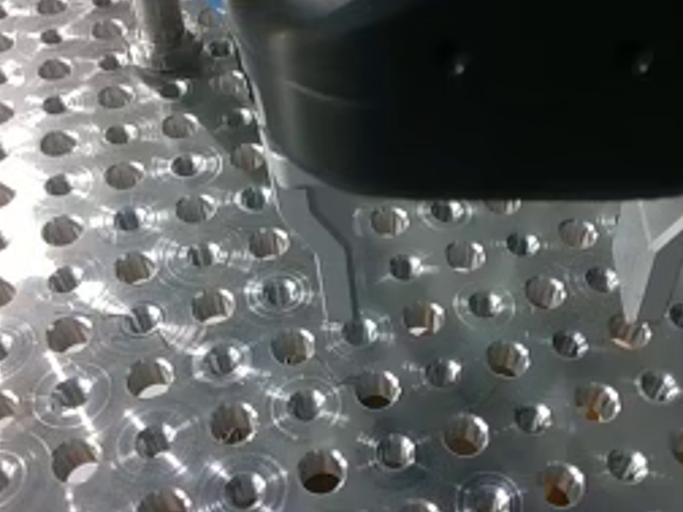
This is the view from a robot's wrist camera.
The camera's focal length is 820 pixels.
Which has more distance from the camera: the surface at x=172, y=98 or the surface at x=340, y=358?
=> surface at x=172, y=98
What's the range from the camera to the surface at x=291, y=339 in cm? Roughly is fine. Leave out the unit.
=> 18
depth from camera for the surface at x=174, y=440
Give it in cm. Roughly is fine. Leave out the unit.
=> 16
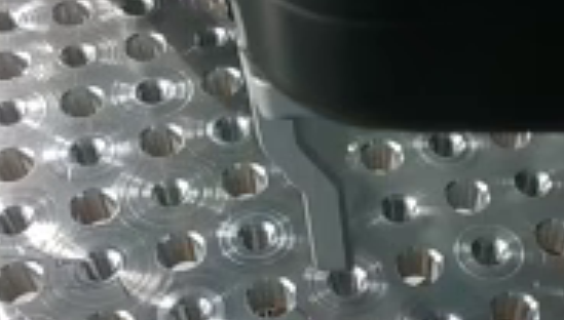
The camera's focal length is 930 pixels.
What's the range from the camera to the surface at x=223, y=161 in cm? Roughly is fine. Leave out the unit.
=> 19
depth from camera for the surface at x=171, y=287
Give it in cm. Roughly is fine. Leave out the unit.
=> 18
